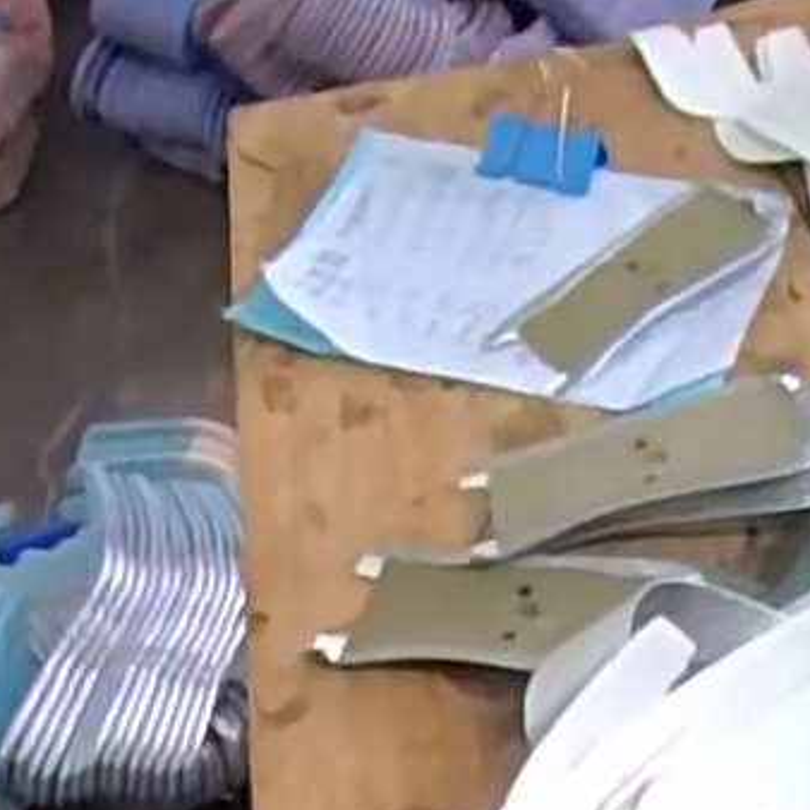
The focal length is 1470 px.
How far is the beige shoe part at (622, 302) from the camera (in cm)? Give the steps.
Edges: (536, 358), (774, 196)
Real size ≈ 11.0 cm
Size in the image = √((774 - 536)² + (358 - 196)²) = 288 px
Depth = focal length × real size / size in the image = 1470 × 11.0 / 288 = 56.1 cm
